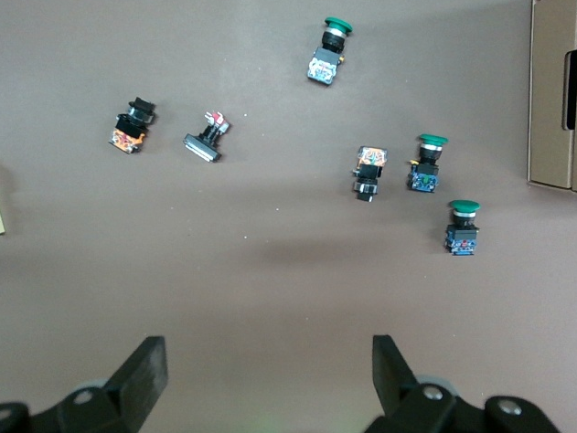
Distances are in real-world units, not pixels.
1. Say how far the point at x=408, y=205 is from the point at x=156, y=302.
About 43.7 centimetres.
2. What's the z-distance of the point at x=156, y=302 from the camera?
About 59.3 centimetres.
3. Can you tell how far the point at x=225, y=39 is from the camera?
About 48.7 centimetres.
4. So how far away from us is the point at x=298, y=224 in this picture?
About 54.7 centimetres.
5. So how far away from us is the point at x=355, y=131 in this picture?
About 50.9 centimetres.
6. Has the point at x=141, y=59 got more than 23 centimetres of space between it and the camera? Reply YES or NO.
YES.
